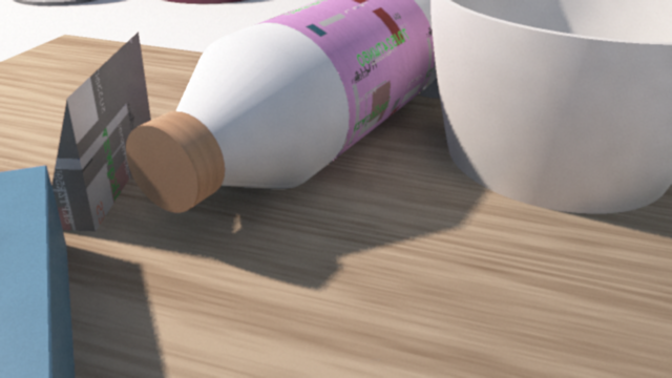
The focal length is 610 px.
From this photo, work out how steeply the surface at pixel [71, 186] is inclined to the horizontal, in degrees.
90
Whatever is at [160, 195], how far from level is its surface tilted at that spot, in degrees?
90
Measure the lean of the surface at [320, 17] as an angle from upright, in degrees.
79
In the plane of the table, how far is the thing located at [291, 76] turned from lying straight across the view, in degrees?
59
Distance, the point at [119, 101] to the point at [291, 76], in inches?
3
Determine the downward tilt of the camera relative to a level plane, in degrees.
31
